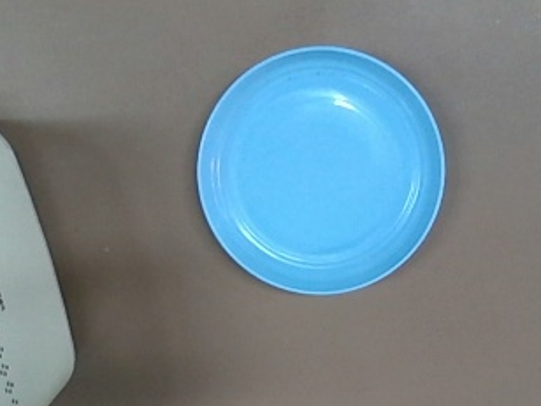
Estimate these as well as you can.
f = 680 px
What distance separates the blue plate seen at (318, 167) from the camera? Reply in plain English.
I'd estimate 56.4 cm.
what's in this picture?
an empty blue plate on a plain brownish surface, with part of a pale, rounded-corner object at the left edge.
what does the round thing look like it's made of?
it looks like shiny plastic.
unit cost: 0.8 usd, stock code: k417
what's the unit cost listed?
0.8 usd
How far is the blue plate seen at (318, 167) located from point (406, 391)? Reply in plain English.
That's roughly 21.8 cm.
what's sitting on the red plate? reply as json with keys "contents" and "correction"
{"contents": "nothing, it's empty", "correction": "the plate is blue, not red"}
